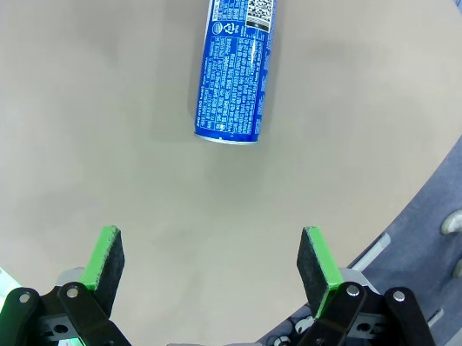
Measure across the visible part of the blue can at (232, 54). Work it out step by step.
Real size ≈ 5.0 cm
Edge pixels: (203, 50), (269, 59)
Size in the image = √((269 − 203)² + (59 − 50)²) = 67 px
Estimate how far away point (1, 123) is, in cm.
25.6
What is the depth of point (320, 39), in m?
0.27
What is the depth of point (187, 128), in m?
0.28
